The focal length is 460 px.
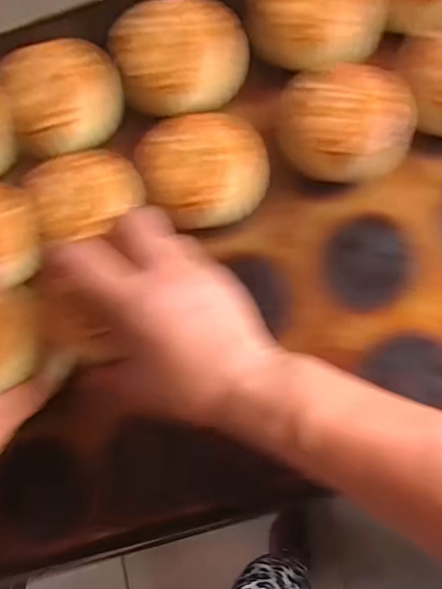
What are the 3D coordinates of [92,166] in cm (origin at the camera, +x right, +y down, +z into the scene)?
(-9.2, -8.2, 39.1)

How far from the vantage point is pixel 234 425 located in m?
0.229

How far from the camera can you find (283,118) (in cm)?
37.8

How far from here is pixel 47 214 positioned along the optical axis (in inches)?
14.81

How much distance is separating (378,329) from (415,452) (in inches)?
5.76

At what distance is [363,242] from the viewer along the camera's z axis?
1.186ft

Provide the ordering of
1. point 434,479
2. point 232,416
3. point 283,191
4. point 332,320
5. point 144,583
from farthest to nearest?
1. point 144,583
2. point 283,191
3. point 332,320
4. point 232,416
5. point 434,479

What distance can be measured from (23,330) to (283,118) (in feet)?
0.768

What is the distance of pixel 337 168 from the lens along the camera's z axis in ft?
1.208

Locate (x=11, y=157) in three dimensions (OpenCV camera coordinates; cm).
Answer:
(-16.2, -9.3, 42.4)

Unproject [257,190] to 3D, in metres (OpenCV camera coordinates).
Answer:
(0.030, -0.066, 0.376)

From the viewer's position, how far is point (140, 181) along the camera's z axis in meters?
0.386

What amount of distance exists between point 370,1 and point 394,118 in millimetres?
96

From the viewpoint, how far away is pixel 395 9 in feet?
1.324

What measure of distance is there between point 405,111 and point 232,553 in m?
1.230

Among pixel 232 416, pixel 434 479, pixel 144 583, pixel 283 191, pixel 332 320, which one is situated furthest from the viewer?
pixel 144 583

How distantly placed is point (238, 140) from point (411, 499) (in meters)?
0.278

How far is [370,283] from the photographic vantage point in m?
0.351

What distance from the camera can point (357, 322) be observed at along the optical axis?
0.342 m

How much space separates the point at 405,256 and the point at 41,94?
29.7cm

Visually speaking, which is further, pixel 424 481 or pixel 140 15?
pixel 140 15

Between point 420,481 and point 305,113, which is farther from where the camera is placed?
point 305,113

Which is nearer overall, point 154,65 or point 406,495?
point 406,495
